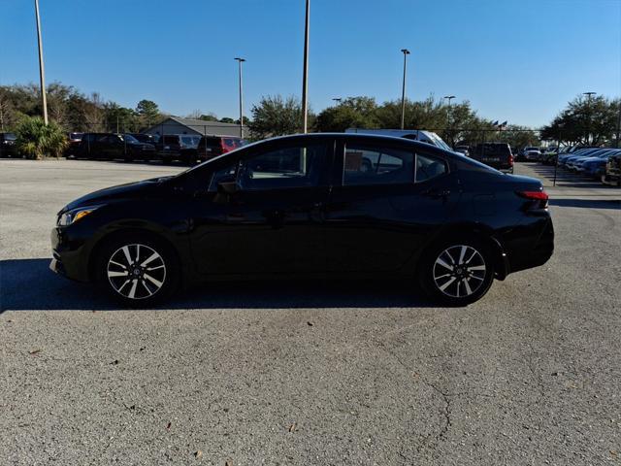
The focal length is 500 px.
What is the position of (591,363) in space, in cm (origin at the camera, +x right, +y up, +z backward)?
(207, -96, -369)

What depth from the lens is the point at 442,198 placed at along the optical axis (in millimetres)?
4762

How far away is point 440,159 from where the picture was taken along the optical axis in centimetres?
485

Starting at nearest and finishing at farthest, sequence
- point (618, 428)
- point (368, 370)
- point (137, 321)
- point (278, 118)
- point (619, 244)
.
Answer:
point (618, 428) < point (368, 370) < point (137, 321) < point (619, 244) < point (278, 118)

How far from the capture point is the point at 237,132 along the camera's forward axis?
6794 centimetres

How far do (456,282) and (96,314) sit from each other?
3379 mm

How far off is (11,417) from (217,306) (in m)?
2.10

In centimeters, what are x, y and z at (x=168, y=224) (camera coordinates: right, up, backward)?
(-129, 7, -455)

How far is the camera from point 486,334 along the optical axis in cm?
423

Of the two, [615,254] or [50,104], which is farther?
[50,104]

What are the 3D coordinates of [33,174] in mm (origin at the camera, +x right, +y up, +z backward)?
(-11075, 2347, -20031)

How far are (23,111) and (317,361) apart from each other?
69267mm

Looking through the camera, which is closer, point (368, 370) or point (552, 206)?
point (368, 370)

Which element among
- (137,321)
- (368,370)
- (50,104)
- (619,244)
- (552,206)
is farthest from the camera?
(50,104)

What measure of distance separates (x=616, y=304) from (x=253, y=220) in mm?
3697

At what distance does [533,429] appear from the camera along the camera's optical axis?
2854mm

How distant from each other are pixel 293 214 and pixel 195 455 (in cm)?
246

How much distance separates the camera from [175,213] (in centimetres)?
456

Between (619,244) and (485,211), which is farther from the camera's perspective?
(619,244)

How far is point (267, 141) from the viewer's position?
4.83 meters

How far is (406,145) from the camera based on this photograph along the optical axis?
487 centimetres

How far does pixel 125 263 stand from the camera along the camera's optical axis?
4.62 meters

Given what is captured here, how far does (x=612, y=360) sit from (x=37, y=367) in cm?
419
